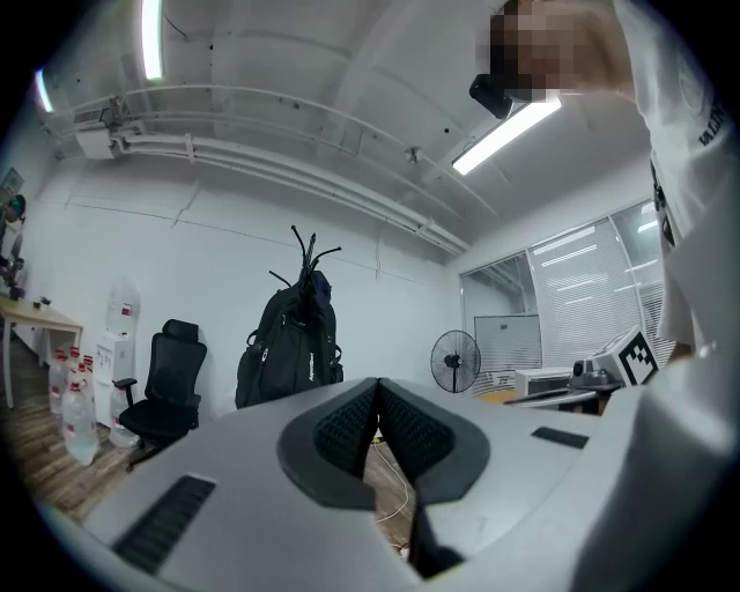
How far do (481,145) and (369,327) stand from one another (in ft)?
7.17

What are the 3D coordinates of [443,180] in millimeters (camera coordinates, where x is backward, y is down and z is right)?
(-2377, -1790, 1119)

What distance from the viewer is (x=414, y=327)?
232.5 cm

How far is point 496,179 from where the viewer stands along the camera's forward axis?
2090 millimetres

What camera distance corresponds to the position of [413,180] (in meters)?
2.44

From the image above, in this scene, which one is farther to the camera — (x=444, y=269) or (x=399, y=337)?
(x=444, y=269)

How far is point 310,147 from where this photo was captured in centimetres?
198.9

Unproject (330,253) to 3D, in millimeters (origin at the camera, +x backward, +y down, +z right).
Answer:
(-2002, -472, -504)

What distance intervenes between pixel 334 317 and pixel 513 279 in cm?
233.6

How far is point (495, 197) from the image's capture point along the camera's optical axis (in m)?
2.18

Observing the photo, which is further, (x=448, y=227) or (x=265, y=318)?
(x=448, y=227)

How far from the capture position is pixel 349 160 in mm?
2128

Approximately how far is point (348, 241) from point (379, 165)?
1.02 metres

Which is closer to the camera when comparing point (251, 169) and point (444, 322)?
point (251, 169)

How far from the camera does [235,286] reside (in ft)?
4.69

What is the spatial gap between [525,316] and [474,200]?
2.04 meters

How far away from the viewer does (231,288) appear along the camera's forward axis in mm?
1409

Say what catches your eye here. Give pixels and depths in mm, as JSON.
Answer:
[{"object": "backpack", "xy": [288, 347], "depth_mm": 548}]
